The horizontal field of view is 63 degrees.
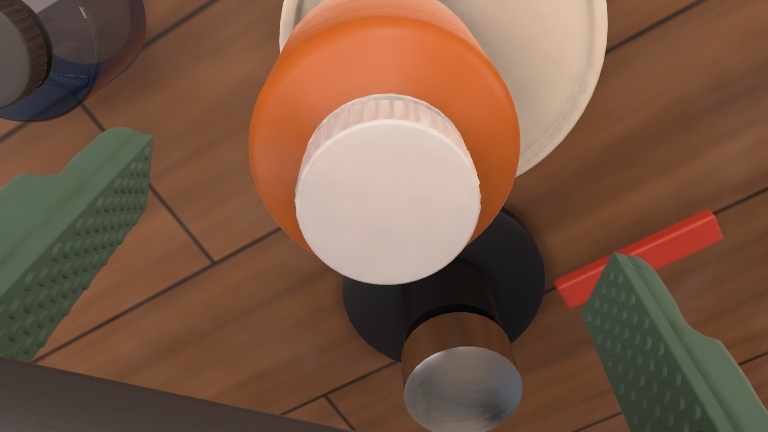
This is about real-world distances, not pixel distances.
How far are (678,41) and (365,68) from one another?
22.3 cm

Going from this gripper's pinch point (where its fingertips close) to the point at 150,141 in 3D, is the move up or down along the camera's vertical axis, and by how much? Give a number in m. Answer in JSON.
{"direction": "up", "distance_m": 0.020}

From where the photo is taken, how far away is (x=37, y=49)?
0.760 ft

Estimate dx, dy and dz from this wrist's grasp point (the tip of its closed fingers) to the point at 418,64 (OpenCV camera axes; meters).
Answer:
(0.010, -0.043, 0.013)

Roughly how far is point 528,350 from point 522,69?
22.2 cm

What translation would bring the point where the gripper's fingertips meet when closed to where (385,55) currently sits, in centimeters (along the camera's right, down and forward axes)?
(0.1, -4.5, 1.3)

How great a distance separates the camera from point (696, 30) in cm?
31.7

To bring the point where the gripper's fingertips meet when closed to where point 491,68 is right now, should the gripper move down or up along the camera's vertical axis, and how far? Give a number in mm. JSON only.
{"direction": "up", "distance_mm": 44}

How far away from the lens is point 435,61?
167 mm

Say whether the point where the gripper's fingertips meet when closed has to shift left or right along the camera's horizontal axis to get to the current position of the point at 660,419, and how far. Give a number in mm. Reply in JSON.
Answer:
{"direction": "right", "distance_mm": 53}

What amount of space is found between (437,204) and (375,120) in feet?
0.086

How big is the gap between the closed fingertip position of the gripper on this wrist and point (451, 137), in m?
0.028

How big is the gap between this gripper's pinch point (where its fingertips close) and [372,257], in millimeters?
12

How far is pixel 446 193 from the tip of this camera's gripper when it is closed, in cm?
1.8

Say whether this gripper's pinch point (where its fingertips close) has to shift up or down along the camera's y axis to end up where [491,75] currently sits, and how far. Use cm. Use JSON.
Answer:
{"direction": "up", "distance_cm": 4.2}

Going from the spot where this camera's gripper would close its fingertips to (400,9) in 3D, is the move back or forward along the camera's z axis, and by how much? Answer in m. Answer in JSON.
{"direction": "forward", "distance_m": 0.025}

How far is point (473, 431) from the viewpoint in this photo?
1.005 feet

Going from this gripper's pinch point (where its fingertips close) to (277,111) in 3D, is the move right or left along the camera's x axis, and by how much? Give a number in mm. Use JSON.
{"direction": "left", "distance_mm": 29}

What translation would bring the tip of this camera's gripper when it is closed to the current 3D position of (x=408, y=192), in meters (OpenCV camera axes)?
(0.006, -0.009, 0.001)

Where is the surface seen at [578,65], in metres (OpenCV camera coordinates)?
(0.075, -0.058, 0.245)
